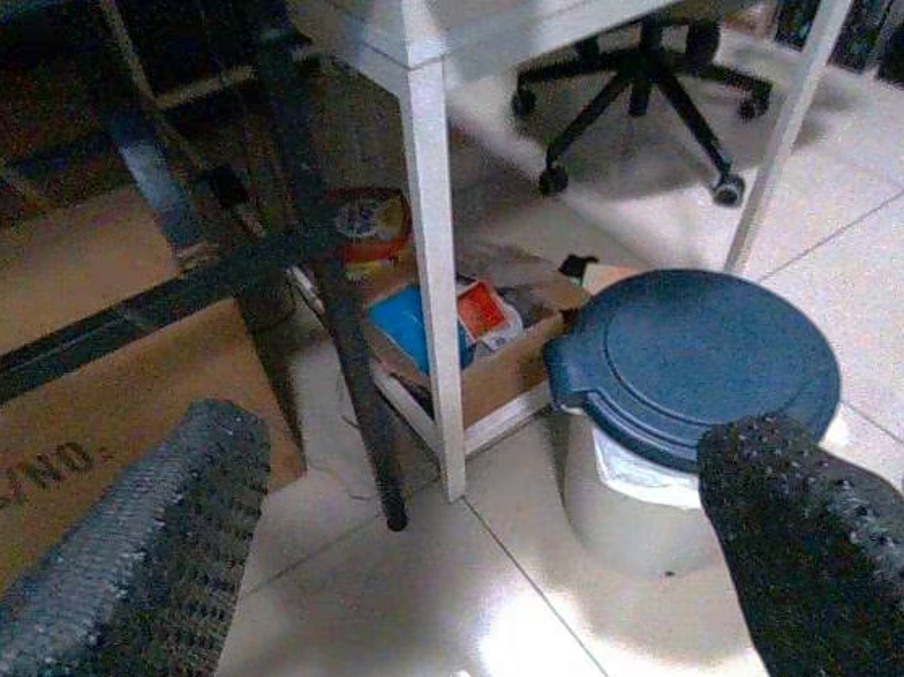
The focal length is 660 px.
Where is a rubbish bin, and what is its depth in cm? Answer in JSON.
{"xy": [692, 365], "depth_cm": 64.3}
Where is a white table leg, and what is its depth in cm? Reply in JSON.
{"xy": [428, 243], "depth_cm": 59.7}
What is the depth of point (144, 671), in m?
0.064
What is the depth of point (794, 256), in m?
1.212
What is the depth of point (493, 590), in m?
0.864
